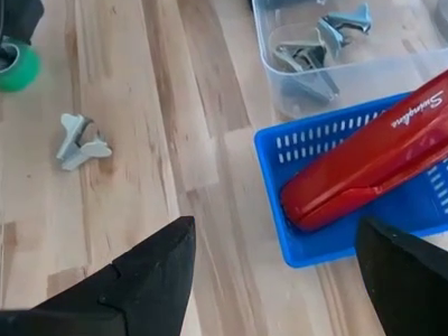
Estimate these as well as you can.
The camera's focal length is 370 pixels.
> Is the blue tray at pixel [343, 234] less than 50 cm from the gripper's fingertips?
Yes.
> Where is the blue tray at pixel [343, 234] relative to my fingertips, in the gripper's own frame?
Right 6.9 cm, then down 10.6 cm, then forward 17.1 cm.
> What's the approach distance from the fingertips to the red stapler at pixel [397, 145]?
12.6 cm.
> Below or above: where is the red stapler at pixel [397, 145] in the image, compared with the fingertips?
Above.
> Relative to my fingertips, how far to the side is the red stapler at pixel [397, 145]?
Right 8.4 cm.
